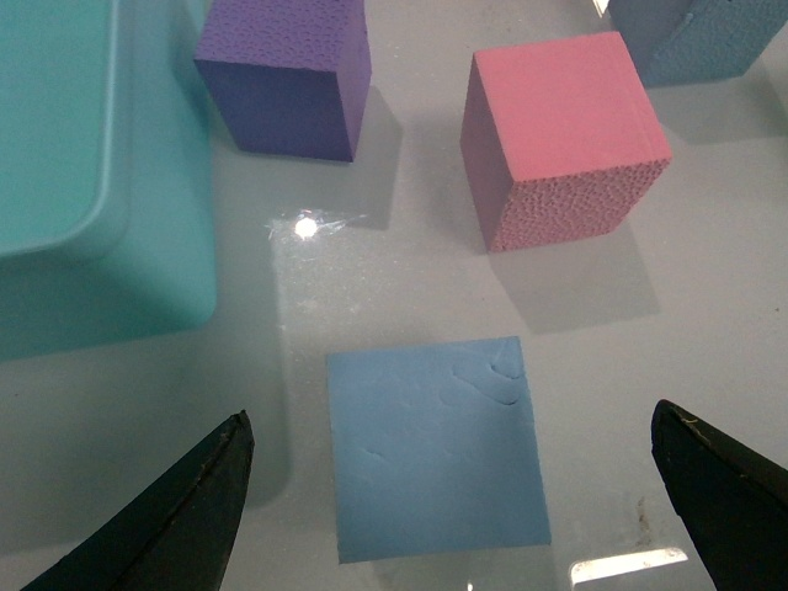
Need to move the gripper toward the teal bin at (x=107, y=218) — which way sideways should it go? Return JSON. -> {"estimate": "left"}
Quick one: in the image, is the teal bin at (x=107, y=218) right of the blue block at (x=436, y=458) or left of it? Return JSON. -> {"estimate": "left"}
Which vertical direction in the image leads the gripper away from the teal bin at (x=107, y=218)? Return JSON. -> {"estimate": "down"}
In the image, should the teal bin at (x=107, y=218) move up or down to reach the blue block at (x=436, y=458)? Return JSON. -> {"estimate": "down"}
